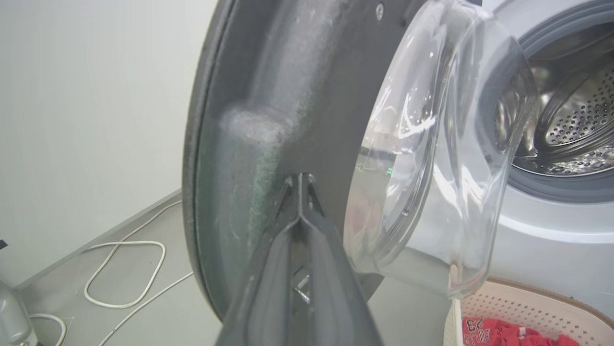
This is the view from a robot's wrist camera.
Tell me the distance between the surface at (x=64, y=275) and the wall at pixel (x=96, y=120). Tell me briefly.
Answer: ~0.512 m
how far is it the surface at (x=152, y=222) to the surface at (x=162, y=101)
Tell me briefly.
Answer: Around 0.470 m, point to point.
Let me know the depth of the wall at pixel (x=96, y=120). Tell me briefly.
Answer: 0.653 m or so.
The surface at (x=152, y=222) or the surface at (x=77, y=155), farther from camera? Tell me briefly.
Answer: Probably the surface at (x=152, y=222).
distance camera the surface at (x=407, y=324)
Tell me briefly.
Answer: Around 0.555 m.
